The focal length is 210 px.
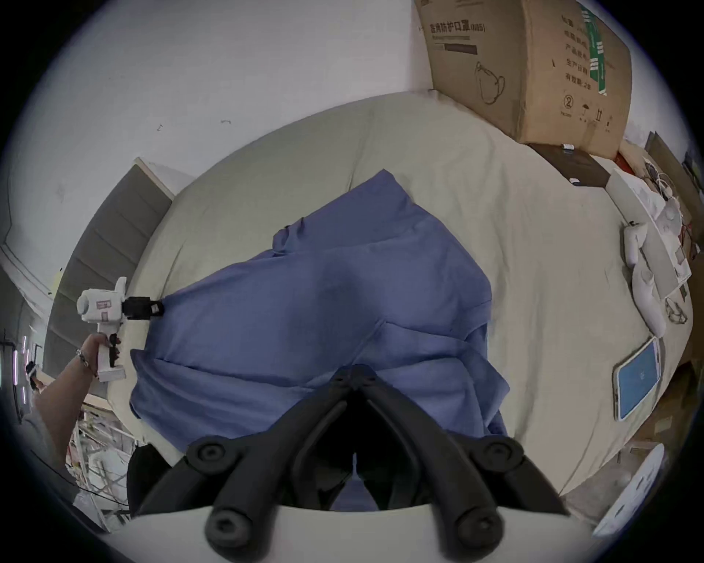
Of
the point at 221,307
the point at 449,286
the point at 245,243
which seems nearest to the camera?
the point at 449,286

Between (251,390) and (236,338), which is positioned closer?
(251,390)

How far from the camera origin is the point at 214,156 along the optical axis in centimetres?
78.4

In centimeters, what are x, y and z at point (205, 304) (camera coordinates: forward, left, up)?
(29.5, 24.6, -3.8)

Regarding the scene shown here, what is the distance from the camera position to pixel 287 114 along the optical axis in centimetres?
68.9

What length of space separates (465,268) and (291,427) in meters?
0.225

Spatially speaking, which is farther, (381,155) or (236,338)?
(381,155)

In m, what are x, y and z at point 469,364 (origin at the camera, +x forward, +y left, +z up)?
(0.164, -0.109, -0.076)

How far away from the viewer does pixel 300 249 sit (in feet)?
0.936

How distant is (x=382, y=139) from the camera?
402 mm

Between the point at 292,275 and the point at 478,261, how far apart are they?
23.4cm

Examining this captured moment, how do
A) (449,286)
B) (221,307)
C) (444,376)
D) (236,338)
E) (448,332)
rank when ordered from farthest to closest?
(221,307), (236,338), (449,286), (448,332), (444,376)

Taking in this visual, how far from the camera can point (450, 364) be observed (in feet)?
0.552

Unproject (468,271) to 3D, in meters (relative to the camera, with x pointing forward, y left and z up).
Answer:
(0.210, -0.131, 0.012)

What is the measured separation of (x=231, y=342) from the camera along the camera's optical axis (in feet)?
0.832

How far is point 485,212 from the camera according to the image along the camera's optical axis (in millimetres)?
240

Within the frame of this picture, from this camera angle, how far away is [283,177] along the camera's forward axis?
43.3 cm

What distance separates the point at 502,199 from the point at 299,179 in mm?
386

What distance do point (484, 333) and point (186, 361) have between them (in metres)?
0.420

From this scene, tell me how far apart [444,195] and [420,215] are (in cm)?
6.0

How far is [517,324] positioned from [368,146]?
1.428 ft

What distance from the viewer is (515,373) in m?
0.149

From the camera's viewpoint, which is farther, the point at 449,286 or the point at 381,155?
the point at 381,155
